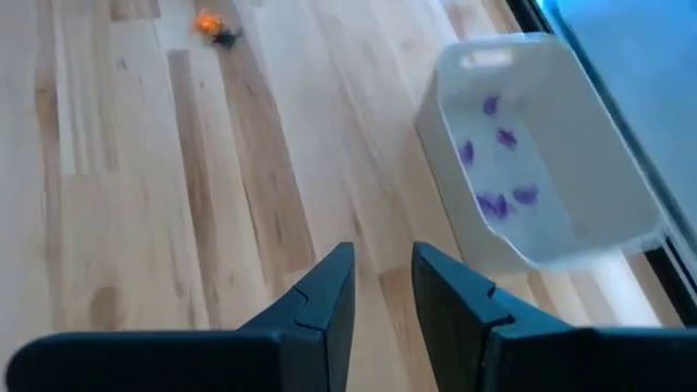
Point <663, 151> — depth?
17.0 in
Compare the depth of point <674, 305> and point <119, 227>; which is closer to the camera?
point <119, 227>
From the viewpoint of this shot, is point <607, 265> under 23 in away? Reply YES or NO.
YES
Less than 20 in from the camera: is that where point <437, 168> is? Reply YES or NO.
YES
